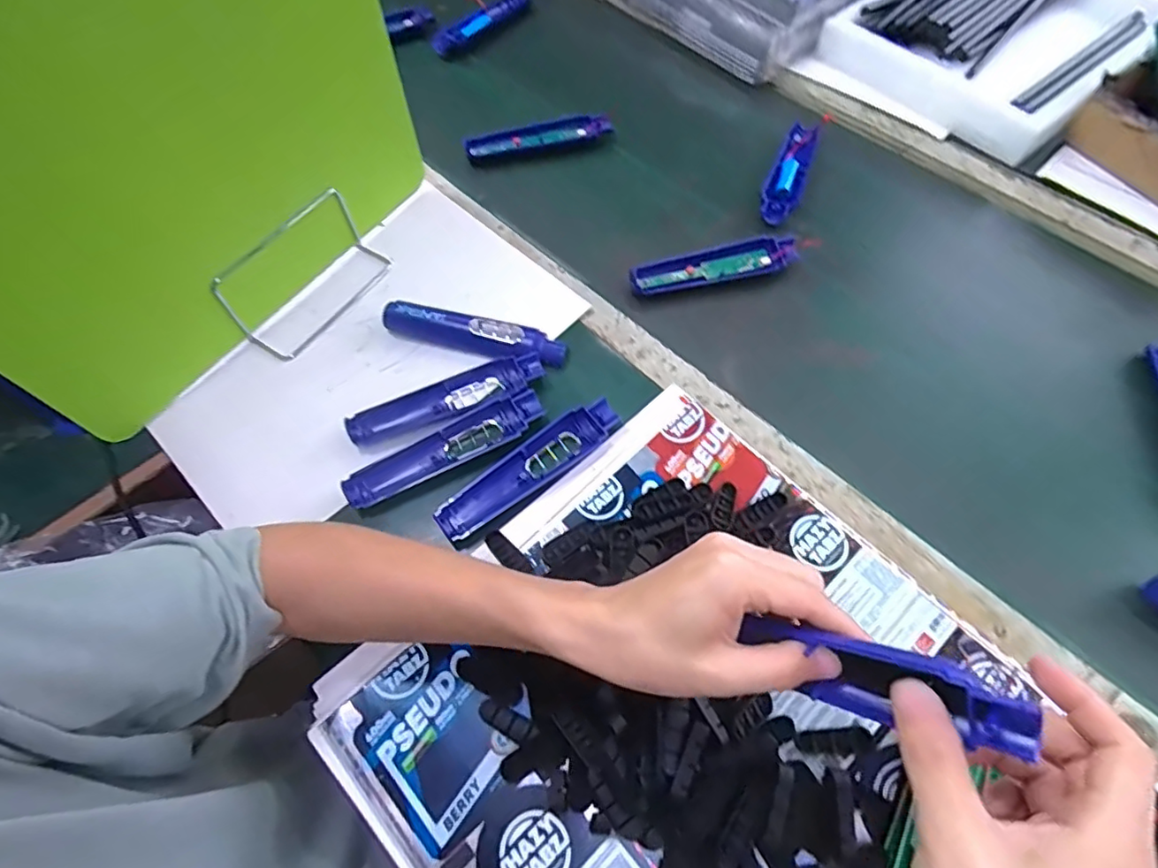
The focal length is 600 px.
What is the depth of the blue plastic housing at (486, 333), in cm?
54.8
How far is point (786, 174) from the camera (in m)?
0.650
